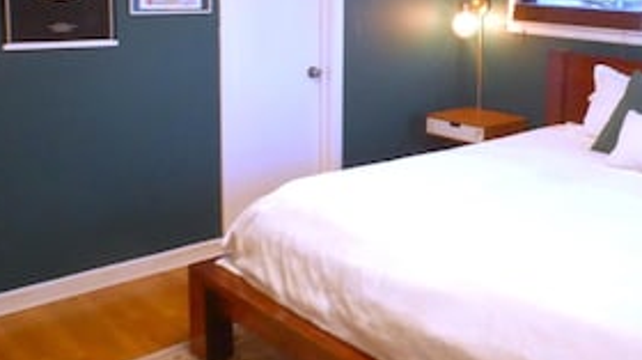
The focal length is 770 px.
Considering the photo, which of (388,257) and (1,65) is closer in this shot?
(388,257)

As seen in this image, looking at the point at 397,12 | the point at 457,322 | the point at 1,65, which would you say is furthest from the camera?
the point at 397,12

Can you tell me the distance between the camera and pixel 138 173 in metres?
3.77

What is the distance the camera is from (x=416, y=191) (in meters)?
2.71

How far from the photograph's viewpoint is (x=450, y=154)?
3257 mm

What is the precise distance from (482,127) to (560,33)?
0.72m

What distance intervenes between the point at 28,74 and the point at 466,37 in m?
2.53

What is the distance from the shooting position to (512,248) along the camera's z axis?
85.7 inches

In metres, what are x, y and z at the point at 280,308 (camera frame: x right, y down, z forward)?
(-0.12, 0.42, 2.66)

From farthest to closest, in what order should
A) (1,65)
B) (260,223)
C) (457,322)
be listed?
(1,65), (260,223), (457,322)

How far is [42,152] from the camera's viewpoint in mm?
3488

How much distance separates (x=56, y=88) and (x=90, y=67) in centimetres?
16

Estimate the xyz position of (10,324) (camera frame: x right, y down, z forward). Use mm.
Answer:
(-1215, 561, 3451)

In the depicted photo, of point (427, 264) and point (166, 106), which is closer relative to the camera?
point (427, 264)

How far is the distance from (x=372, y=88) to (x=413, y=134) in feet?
1.50

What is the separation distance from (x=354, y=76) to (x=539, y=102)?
111 cm

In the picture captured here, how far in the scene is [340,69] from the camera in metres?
4.30

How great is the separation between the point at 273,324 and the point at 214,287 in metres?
0.38

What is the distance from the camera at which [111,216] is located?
3748mm

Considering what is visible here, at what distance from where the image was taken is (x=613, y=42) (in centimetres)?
392

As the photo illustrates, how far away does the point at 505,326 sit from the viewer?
6.19 feet

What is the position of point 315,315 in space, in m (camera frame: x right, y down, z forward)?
(-0.01, 0.42, 2.50)

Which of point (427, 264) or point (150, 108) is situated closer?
point (427, 264)
